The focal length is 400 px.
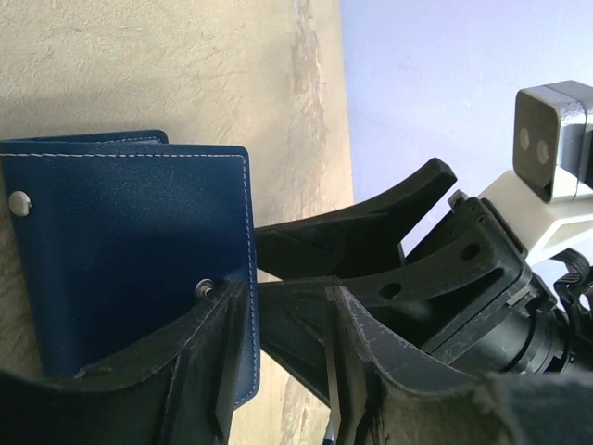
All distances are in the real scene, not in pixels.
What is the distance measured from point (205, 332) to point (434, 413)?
64mm

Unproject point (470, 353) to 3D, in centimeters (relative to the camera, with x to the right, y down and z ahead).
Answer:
(7.9, 5.9, 17.9)

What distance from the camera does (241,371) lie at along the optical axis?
0.15 meters

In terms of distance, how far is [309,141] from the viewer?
1.197ft

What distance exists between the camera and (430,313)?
0.509ft

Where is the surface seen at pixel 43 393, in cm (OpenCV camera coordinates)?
(-2.5, 1.7, 3.9)

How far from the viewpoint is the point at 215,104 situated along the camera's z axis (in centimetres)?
21.2

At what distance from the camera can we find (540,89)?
6.53 inches

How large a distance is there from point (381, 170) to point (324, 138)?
7.20 inches

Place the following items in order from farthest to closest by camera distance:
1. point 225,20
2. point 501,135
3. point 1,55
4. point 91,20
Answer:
point 501,135 → point 225,20 → point 91,20 → point 1,55

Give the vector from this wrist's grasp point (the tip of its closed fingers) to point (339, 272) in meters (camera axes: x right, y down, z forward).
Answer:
(0.029, 0.003, 0.077)

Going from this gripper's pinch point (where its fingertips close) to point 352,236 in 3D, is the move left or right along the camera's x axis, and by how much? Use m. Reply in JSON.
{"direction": "right", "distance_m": 0.034}

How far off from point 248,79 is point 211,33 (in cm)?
4.6

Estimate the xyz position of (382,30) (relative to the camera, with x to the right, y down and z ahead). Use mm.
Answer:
(104, -233, 481)

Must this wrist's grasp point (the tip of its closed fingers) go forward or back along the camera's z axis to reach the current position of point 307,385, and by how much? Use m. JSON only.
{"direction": "forward", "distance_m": 0.030}

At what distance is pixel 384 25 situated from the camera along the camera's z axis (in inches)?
18.82

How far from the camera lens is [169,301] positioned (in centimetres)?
13.5

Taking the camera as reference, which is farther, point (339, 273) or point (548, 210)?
point (339, 273)

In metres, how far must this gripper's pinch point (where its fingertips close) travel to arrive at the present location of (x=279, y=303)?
0.03

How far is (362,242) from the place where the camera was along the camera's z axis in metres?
0.21

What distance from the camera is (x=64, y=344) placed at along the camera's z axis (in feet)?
0.38

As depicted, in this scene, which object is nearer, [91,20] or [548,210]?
[91,20]

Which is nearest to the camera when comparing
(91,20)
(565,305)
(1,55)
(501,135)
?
(1,55)

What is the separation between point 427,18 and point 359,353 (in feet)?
1.59

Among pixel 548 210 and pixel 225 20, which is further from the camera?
pixel 225 20

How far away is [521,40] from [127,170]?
0.48 metres

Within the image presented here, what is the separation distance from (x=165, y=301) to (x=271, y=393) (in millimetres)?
206
